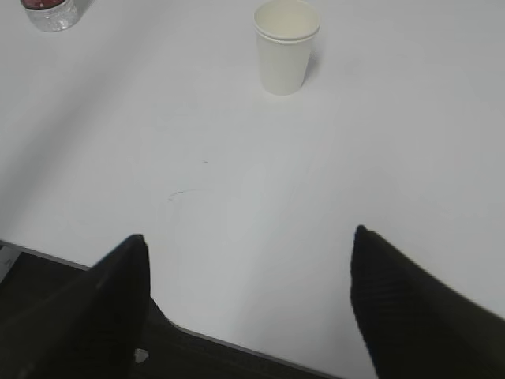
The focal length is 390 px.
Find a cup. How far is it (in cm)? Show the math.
Location: (286, 46)
Edges: (257, 47), (312, 47)
Size in the image = 312 - 257 = 55 px
Real size: about 6.2 cm
Depth = focal length * real size / size in the image = 390 * 6.2 / 55 = 44.0 cm
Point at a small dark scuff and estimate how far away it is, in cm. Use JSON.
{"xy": [175, 194], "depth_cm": 39.6}
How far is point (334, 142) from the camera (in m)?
0.437
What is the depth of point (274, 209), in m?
0.387
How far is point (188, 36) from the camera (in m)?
0.539
